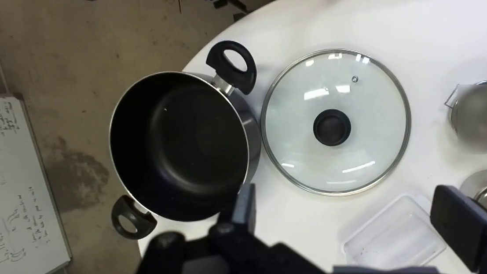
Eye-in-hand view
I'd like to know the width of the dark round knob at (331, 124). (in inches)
2.3

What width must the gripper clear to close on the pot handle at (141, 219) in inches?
3.1

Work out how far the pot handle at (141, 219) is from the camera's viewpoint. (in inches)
21.6

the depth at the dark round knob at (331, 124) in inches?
20.0

